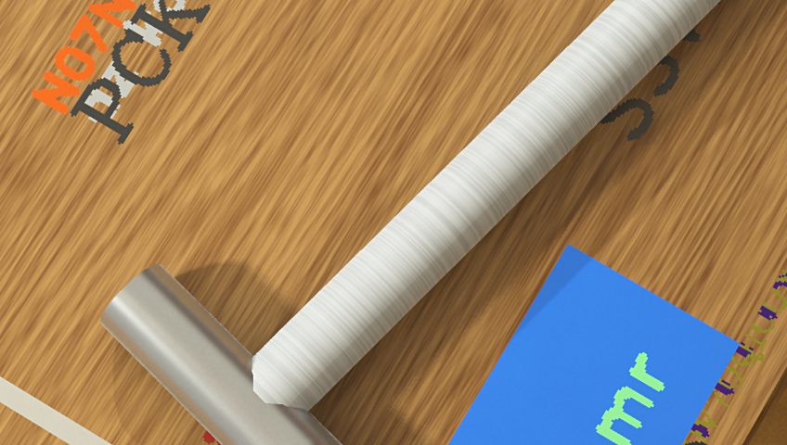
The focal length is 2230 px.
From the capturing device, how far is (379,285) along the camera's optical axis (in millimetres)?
702

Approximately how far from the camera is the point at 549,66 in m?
0.724

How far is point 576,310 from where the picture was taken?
726mm

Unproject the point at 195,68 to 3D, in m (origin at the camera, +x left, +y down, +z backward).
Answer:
(0.066, -0.052, -0.744)

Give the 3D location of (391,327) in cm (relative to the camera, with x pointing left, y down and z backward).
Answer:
(0.1, 3.4, -71.1)

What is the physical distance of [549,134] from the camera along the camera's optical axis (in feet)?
2.341

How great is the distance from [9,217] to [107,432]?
0.079 metres

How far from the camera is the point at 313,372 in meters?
0.698

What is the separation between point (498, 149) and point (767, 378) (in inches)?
4.51

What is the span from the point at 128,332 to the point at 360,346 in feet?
0.240

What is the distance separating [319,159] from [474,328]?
7.6cm

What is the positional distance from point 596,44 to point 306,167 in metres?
0.104

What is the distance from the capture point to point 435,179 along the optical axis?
71.6cm

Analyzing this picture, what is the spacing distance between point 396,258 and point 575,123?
0.073 meters

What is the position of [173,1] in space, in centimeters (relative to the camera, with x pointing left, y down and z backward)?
(7.4, -7.4, -74.9)

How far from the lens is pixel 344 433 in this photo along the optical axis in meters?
0.718

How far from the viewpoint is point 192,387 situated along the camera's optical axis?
2.286 ft

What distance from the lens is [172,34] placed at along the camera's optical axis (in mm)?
747
